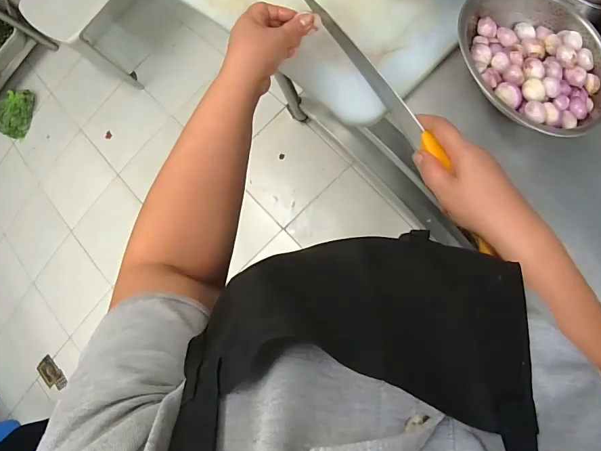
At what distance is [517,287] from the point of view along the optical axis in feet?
0.801

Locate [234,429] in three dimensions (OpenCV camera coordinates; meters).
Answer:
(-0.028, 0.088, 0.166)

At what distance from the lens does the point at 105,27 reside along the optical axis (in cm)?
155.4

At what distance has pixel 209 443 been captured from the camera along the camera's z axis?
0.155 metres

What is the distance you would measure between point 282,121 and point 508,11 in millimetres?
965

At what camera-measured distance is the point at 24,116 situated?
1498mm

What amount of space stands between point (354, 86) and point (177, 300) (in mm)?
324

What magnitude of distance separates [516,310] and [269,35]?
1.103ft

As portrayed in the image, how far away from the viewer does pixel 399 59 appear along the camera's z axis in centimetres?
47.2

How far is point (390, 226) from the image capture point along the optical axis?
4.131 ft

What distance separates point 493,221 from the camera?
31.5cm

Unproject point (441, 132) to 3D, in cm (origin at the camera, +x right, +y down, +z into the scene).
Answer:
(12.8, -8.5, 35.9)

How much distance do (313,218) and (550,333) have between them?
1.113 m

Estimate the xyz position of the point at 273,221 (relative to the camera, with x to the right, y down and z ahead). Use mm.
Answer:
(-85, -14, 1329)

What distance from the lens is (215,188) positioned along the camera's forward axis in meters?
0.355

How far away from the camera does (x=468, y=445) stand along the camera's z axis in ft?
0.552

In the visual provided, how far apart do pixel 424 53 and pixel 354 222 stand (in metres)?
0.858
